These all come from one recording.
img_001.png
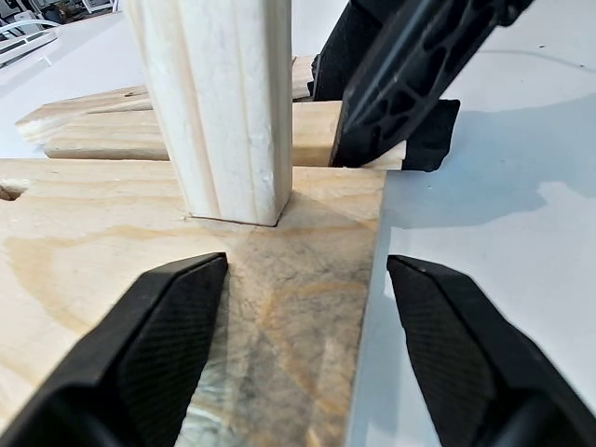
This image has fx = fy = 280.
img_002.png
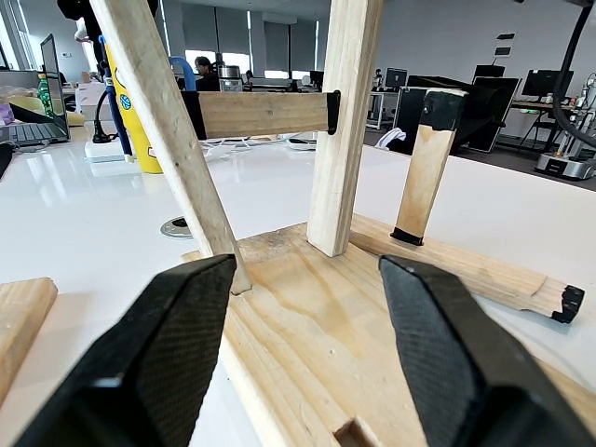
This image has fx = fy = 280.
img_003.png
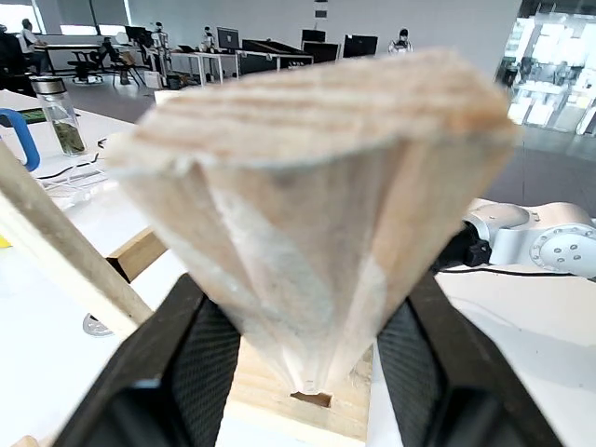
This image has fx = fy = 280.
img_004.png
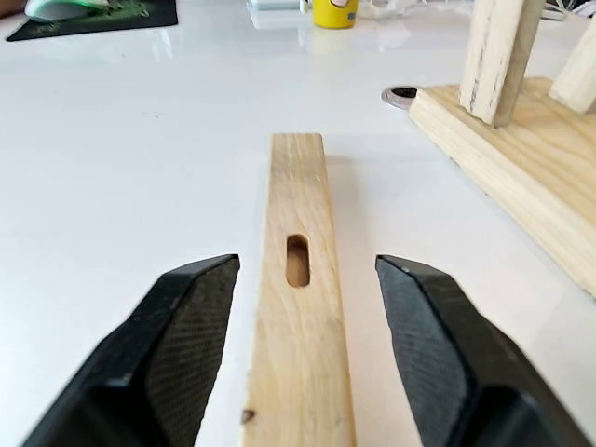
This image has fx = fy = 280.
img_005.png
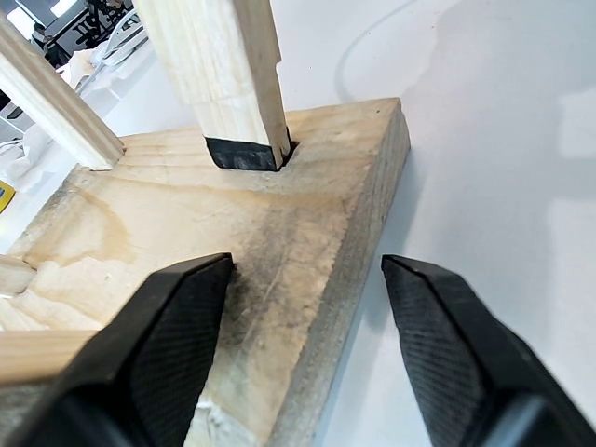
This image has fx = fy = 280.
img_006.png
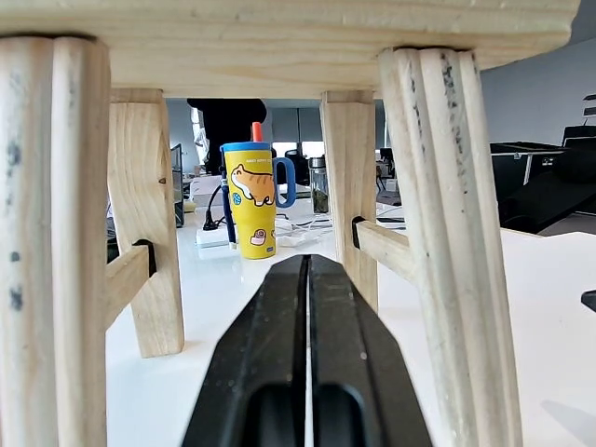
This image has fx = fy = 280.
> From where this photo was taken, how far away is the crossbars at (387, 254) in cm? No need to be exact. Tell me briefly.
13 cm, roughly.
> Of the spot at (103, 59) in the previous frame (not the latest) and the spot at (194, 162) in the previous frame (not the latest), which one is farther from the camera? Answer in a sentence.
It's the spot at (103, 59) in the previous frame (not the latest).
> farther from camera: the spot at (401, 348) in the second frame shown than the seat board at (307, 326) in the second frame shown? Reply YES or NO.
NO
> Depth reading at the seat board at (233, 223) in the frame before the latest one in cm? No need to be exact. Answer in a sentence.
I'd estimate 12 cm.
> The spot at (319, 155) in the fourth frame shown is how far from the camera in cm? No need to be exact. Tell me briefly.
Somewhere near 18 cm.
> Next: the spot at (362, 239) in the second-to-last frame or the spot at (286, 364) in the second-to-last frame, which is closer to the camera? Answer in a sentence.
The spot at (286, 364) in the second-to-last frame is nearer the lens.
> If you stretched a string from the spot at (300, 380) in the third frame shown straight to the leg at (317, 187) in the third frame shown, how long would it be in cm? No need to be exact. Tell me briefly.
Approximately 9 cm.
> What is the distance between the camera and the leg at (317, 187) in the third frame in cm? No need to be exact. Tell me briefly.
Approximately 5 cm.
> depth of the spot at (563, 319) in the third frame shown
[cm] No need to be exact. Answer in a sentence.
It's 36 cm away.
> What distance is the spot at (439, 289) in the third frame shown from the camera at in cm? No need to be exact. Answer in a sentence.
I'd say 7 cm.
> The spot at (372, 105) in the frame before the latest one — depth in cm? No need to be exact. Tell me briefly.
About 12 cm from the camera.
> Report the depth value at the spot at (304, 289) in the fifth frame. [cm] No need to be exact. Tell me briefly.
Around 9 cm.
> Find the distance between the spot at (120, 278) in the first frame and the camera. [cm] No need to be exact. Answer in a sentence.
The depth is 10 cm.
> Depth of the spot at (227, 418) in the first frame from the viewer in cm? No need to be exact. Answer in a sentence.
That's 7 cm.
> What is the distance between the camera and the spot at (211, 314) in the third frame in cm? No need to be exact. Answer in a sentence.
It's roughly 7 cm from the lens.
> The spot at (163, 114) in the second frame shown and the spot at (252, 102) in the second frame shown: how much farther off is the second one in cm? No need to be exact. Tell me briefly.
Just about 4 cm.
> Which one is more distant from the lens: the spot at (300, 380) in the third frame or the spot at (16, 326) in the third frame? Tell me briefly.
The spot at (16, 326) in the third frame, I'd say.
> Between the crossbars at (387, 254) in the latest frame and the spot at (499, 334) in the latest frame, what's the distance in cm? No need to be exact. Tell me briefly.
Around 5 cm, point to point.
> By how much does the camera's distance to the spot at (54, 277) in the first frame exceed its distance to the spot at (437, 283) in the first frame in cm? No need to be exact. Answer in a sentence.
The spot at (54, 277) in the first frame sits 4 cm further back.
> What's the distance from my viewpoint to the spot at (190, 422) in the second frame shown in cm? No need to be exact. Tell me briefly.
7 cm or so.
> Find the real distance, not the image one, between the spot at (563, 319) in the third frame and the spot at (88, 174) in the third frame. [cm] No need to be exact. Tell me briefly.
Somewhere around 93 cm.
